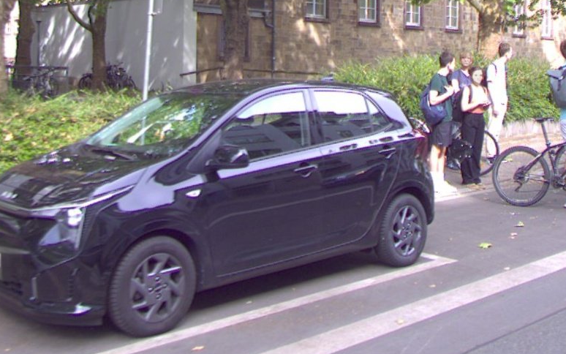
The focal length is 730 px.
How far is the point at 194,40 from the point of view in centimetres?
2731

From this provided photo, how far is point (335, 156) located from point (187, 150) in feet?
4.08

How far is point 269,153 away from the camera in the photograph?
5000mm

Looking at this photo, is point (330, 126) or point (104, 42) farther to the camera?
point (104, 42)

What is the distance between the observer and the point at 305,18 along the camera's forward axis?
104ft

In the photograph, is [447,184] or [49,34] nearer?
[447,184]

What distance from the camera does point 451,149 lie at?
32.8ft

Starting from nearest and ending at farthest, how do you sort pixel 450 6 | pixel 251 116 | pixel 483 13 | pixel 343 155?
pixel 343 155
pixel 251 116
pixel 483 13
pixel 450 6

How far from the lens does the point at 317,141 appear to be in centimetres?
534

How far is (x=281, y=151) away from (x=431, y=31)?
111 feet

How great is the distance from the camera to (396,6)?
35780 millimetres

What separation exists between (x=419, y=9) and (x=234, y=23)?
60.4 feet

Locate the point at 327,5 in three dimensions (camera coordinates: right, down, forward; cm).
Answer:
(204, -756, 3267)

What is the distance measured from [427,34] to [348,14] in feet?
20.4

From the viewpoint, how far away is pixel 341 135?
20.5ft

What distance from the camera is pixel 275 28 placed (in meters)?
30.2

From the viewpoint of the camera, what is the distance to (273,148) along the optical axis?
5.92m

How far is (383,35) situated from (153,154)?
3198 cm

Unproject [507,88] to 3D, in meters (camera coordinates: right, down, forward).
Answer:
(3.64, -1.40, 11.81)

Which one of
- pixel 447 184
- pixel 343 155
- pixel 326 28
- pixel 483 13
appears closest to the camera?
pixel 343 155

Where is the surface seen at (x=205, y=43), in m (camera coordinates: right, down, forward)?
(-3.01, -5.04, 28.10)

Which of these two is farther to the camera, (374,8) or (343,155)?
(374,8)

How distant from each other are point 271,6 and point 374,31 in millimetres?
6772
